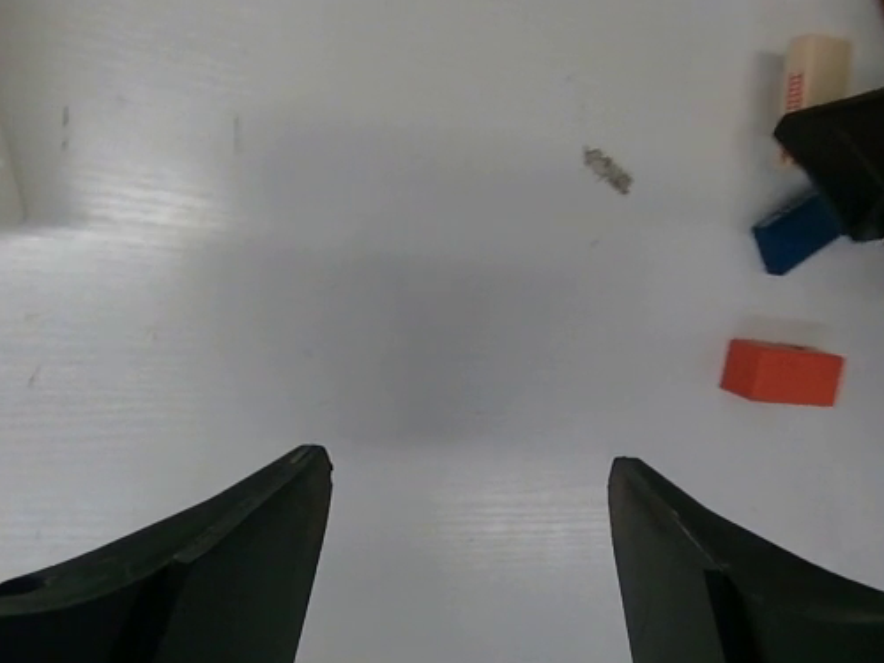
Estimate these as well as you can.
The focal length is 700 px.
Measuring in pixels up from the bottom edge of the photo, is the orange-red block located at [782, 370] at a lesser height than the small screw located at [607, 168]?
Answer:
Yes.
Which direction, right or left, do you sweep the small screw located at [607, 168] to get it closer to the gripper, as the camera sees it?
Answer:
Left.
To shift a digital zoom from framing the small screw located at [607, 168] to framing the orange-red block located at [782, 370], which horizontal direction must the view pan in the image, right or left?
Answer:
Right.
